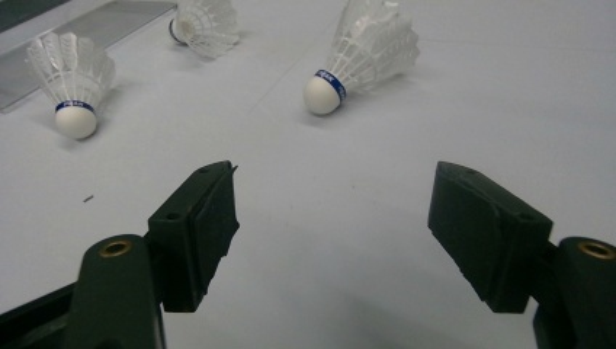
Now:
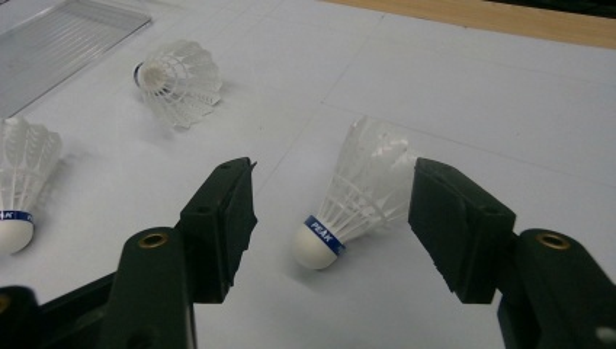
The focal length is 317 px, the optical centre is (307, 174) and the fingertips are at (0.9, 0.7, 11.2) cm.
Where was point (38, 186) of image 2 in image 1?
[99, 95]
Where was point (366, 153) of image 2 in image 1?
[364, 18]
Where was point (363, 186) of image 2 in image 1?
[364, 43]
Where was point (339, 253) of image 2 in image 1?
[341, 96]
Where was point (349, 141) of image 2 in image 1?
[347, 9]
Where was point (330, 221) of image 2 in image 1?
[335, 71]
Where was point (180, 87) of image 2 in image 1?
[206, 35]
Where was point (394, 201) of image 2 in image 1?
[391, 53]
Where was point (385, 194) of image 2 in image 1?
[382, 48]
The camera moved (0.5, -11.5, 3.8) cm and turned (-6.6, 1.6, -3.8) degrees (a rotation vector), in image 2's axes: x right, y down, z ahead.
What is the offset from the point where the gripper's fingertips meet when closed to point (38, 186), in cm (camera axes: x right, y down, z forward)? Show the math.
In image 1: (99, 95)
Lens distortion: small
Corrected for the turn = (99, 95) rotated by (6.6, -1.6, 3.8) degrees = (85, 38)
Shift in y = 38 − 186 = -148 px
Pixels from centre = 38 − 174 = -136 px
Depth = (focal length × move down − pixels from centre × move ahead) ÷ shift = (317 × (-11.5) − (-136) × 3.8) ÷ (-148) = (-3645.5 − (-516.8)) ÷ (-148) = -3128.7 ÷ (-148) = 21.1 cm
Right of the camera ≈ -18.1 cm
Down from the camera ≈ 0.8 cm
From the fingertips = (right, down, depth) − fingertips = (-18.1, 0.8, 21.1) − (0.9, 0.7, 11.2) = (-19.0, 0.1, 9.9) cm
Would the fingertips close on that exact spot? no
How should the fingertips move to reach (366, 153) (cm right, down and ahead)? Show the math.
In image 1: (364, 18)
Lens distortion: small
Corrected for the turn = (364, 18) rotated by (6.6, -1.6, 3.8) degrees = (370, -25)
Shift in y = -25 − 153 = -178 px
Pixels from centre = -25 − 174 = -199 px
Depth = (focal length × move down − pixels from centre × move ahead) ÷ shift = (317 × (-11.5) − (-199) × 3.8) ÷ (-178) = (-3645.5 − (-756.2)) ÷ (-178) = -2889.3 ÷ (-178) = 16.2 cm
Right of the camera = (x − centre x) × depth ÷ focal length = (366 − 307) × 16.2 ÷ 317 = 3.0 cm
Down from the camera = (y − centre y) × depth ÷ focal length = (153 − 174) × 16.2 ÷ 317 = -1.1 cm
From the fingertips = (right, down, depth) − fingertips = (3.0, -1.1, 16.2) − (0.9, 0.7, 11.2) = (2.1, -1.8, 5.0) cm
Would the fingertips close on that exact spot? no
